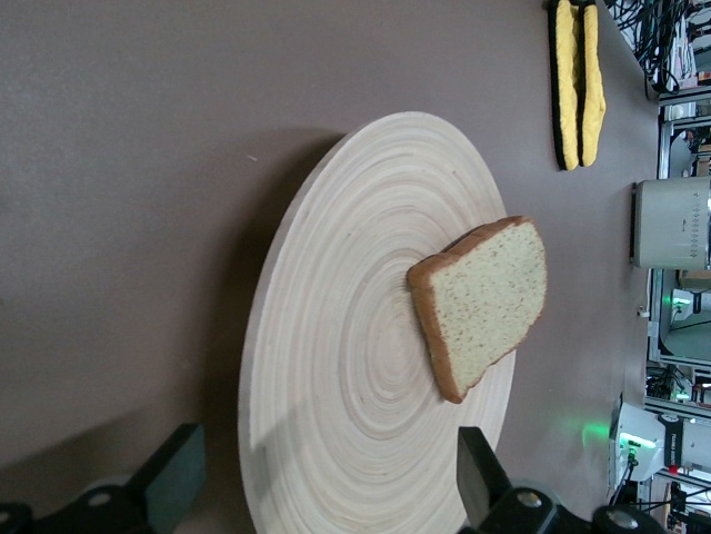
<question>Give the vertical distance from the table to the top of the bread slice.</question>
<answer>It reaches 60mm.</answer>
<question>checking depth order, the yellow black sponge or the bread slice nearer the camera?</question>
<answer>The closer one is the bread slice.</answer>
